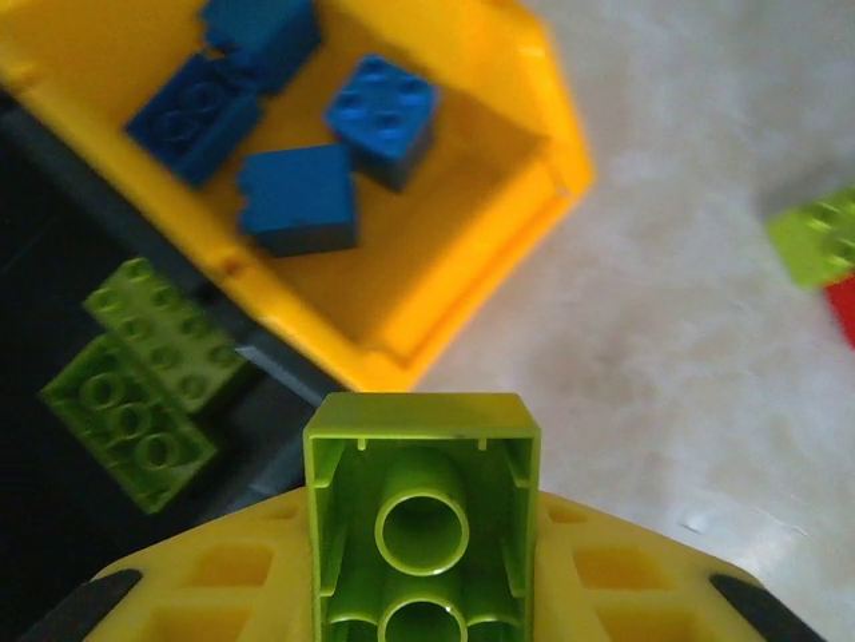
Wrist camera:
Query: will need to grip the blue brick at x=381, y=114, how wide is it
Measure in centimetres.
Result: 4.4 cm.
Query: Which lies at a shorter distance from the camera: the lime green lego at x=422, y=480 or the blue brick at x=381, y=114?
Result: The lime green lego.
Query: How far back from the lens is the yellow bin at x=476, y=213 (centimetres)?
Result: 18.6 cm.
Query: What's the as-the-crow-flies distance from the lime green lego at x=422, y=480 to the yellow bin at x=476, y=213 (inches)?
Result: 5.0 in.
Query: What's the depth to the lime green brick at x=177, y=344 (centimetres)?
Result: 19.9 cm.
